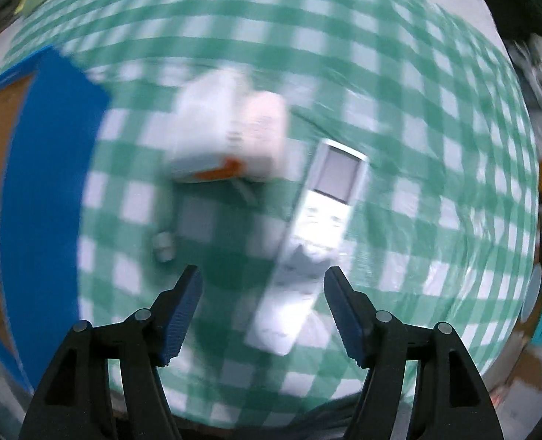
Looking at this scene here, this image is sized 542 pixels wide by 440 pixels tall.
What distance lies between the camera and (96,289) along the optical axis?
0.181m

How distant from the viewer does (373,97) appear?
0.186 metres

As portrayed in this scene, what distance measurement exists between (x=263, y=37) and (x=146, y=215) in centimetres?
21.6

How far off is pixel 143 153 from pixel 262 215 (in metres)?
0.127

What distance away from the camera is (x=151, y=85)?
0.592ft

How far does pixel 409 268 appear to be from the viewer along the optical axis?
19.0 centimetres

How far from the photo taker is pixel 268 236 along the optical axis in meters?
0.189

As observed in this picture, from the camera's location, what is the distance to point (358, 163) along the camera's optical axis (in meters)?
0.180

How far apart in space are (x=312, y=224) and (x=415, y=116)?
0.165 metres

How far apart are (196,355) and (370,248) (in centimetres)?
19.2

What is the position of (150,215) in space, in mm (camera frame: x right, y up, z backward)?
(-109, 3, -185)

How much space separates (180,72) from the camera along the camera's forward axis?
0.588 ft

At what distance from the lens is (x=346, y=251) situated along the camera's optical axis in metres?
0.188

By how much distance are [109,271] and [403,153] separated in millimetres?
314

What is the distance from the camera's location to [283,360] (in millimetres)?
189

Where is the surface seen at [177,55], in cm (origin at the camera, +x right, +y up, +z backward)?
(-9.6, 17.3, -17.8)

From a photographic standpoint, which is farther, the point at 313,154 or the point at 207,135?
the point at 313,154

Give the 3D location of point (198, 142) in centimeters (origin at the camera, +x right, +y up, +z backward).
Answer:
(-5.2, 5.6, -15.2)

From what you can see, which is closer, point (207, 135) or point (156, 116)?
point (207, 135)

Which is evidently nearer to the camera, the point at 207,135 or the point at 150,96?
the point at 207,135

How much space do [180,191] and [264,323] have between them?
0.443 feet
